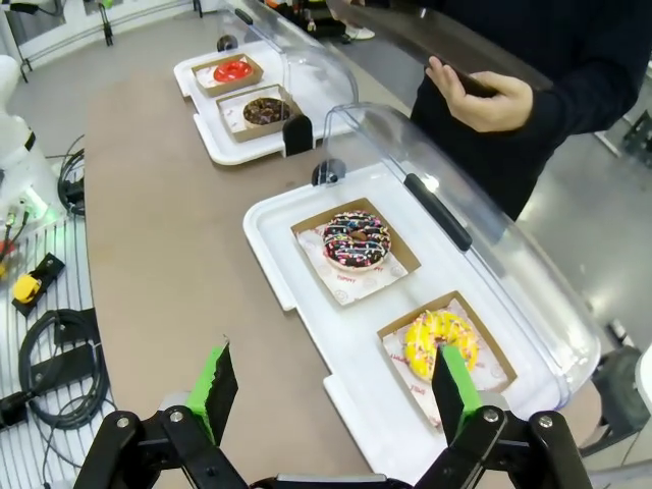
gripper aperture needed for the sprinkled chocolate donut at [357, 238], in cm?
Answer:
9.1
What depth does the camera see the red-glazed donut at [234, 70] at, in cm?
Answer:
75.6
Which one is more in the foreground, the sprinkled chocolate donut at [357, 238] or the chocolate sprinkle donut at [263, 111]?
Answer:
sprinkled chocolate donut
the depth at the yellow donut at [433, 328], in cm?
Answer:
42.7
